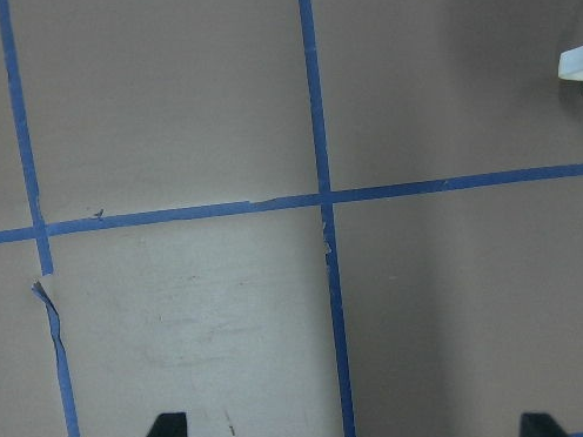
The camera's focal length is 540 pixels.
<question>what depth is point column 95, row 236 at</question>
<answer>about 0.460 meters</answer>
<question>What is the depth value of point column 382, row 118?</question>
<answer>about 0.445 meters</answer>
<question>What distance separates point column 551, row 344 from the camera?</question>
<answer>about 0.462 meters</answer>
<question>If I'm looking through this camera, how far away is point column 105, row 317?</question>
<answer>about 0.467 meters</answer>
<question>Give me the depth of point column 189, row 156.</question>
<answer>about 0.451 meters</answer>
<question>Length of the straight line joining point column 382, row 118 and point column 95, row 236?</question>
<answer>about 0.258 meters</answer>
